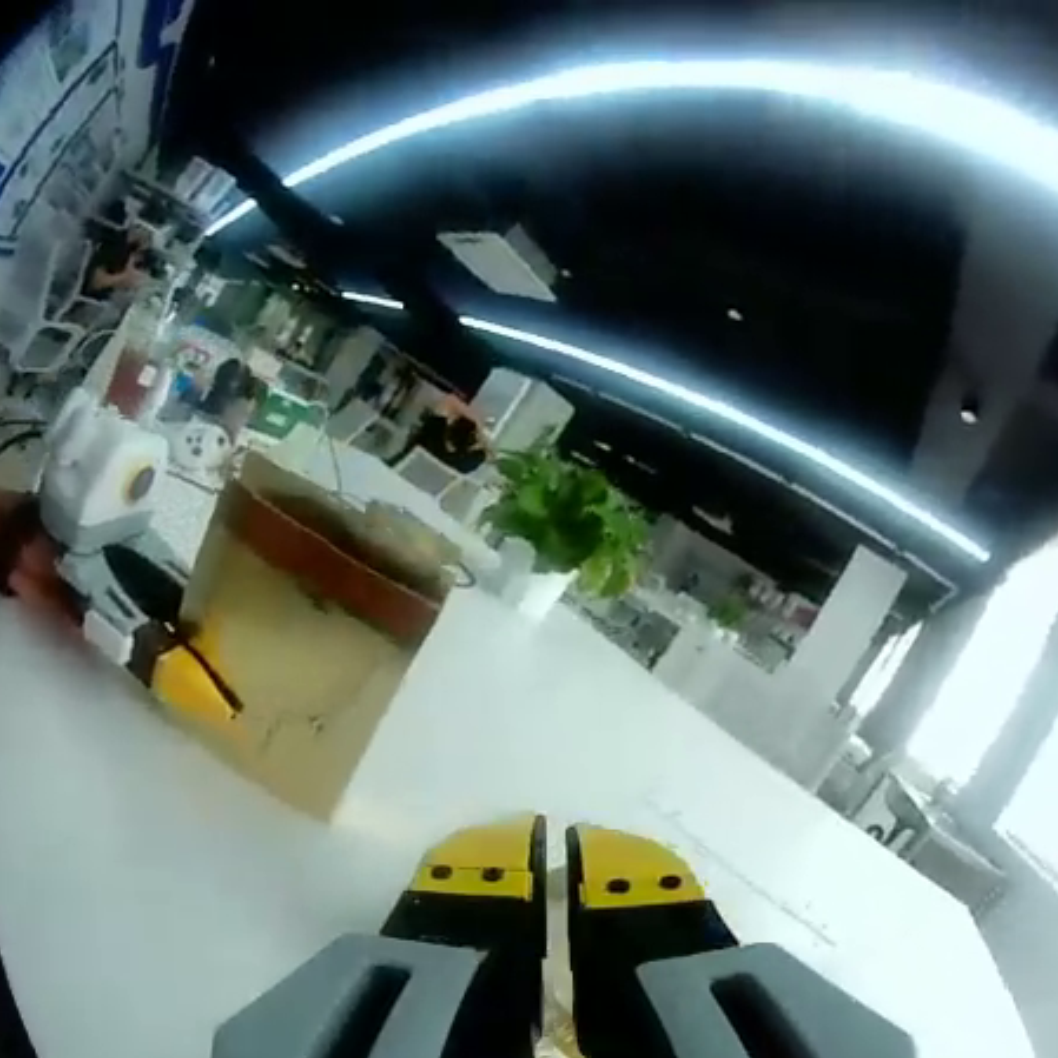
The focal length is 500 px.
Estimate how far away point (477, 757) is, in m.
0.412
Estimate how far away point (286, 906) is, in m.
0.168
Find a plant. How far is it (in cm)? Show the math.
Position in the image: (557, 505)
Edges: (500, 458), (635, 579)
Size in the image = sqrt((635 - 500)^2 + (579 - 458)^2) = 181 px
Real size ≈ 34.6 cm
Depth = focal length * real size / size in the image = 500 * 34.6 / 181 = 95.6 cm
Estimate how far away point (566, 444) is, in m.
6.301
